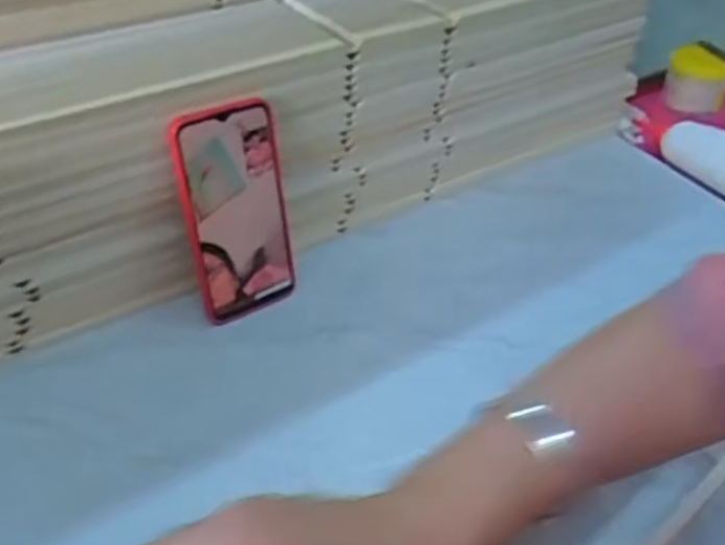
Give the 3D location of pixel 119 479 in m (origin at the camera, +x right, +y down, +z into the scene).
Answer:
(-0.155, 0.132, 0.487)

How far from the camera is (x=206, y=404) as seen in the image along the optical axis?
0.524 meters

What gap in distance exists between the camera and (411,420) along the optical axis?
0.536 meters

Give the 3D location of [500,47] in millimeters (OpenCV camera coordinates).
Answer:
(124, -203, 665)

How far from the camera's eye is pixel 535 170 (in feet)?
2.526

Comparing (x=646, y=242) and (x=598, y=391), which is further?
(x=646, y=242)

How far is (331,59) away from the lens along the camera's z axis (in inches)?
21.98

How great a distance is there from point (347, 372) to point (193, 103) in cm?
22.2

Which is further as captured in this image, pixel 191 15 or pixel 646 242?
pixel 646 242

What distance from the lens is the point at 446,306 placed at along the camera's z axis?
24.53 inches

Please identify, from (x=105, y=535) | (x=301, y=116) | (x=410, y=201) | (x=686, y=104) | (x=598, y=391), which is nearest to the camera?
(x=598, y=391)

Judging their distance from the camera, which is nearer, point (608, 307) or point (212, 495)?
point (212, 495)

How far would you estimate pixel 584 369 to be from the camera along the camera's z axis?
0.354 m

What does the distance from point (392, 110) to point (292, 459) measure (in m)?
0.298

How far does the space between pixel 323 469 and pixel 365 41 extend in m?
0.316

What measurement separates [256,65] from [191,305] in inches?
7.67

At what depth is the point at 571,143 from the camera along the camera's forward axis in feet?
2.628

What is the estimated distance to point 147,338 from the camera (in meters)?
0.565

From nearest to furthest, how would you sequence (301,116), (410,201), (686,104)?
(301,116)
(410,201)
(686,104)

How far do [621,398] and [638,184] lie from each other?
0.493 m

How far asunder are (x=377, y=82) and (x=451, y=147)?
0.129m

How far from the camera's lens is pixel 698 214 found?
748 millimetres

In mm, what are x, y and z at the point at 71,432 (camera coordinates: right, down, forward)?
(-193, 106, 507)
